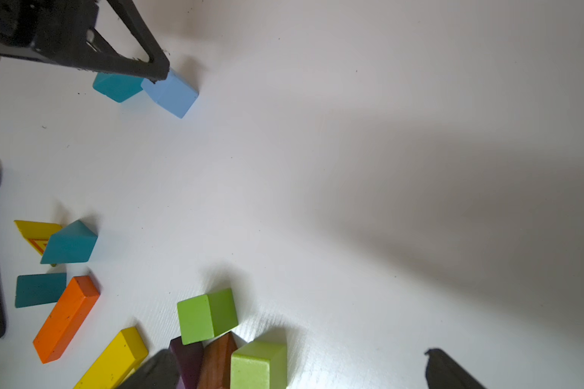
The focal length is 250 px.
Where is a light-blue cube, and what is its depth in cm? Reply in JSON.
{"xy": [171, 92], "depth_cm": 22.9}
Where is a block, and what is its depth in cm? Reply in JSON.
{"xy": [70, 311], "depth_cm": 25.2}
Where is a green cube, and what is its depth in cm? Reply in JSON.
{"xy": [206, 313], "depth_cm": 18.3}
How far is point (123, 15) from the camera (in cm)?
17.7
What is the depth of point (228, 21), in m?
0.241
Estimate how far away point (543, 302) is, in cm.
14.8
